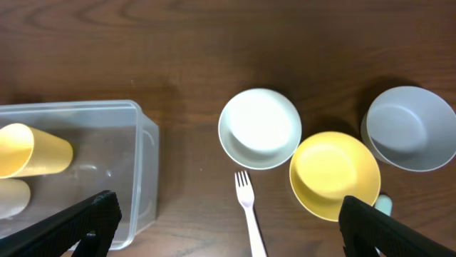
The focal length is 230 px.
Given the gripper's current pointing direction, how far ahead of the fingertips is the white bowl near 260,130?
27.0 cm forward.
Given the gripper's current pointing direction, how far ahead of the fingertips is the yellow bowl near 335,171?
22.4 cm forward.
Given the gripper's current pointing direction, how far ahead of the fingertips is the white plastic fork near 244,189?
21.7 cm forward.
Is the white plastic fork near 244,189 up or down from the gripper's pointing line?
Go down.
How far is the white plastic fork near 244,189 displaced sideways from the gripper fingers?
Estimate: 2.8 cm to the right.
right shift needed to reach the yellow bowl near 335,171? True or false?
True.
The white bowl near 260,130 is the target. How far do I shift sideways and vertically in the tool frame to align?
The gripper should go 5.4 cm to the right and 9.1 cm down.
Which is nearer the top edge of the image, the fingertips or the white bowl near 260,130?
The white bowl near 260,130 is nearer the top of the image than the fingertips.
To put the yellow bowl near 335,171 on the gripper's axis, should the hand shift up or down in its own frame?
The gripper should go down.
